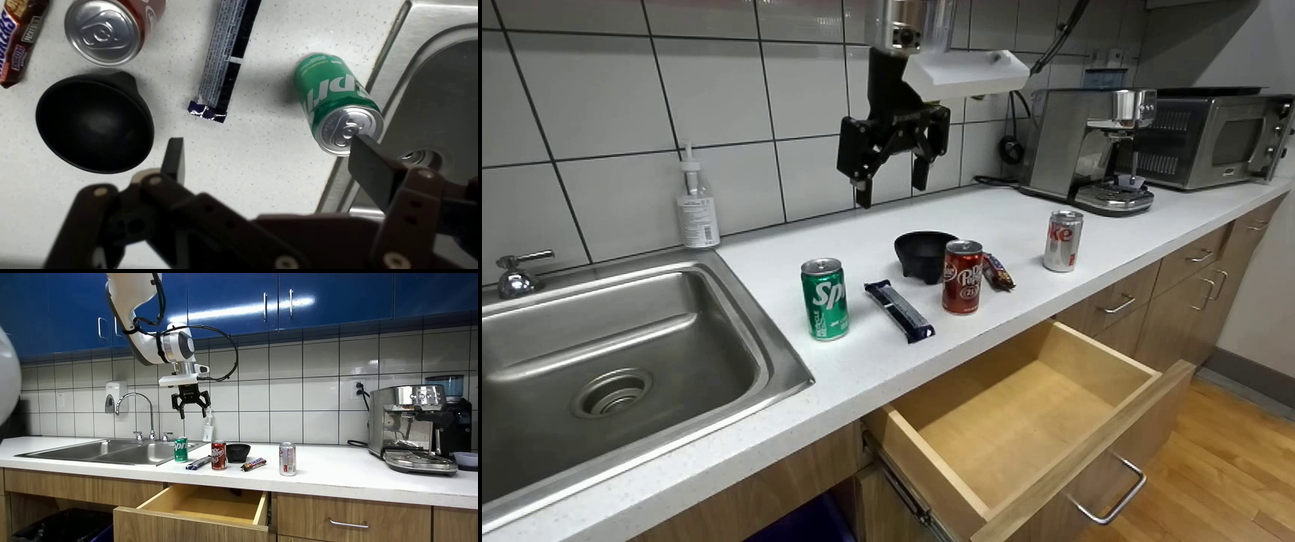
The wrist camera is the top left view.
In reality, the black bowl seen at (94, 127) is 0.120 metres wide.
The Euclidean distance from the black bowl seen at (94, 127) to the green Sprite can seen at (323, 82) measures 0.251 metres.
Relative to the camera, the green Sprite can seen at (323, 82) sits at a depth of 0.277 metres.
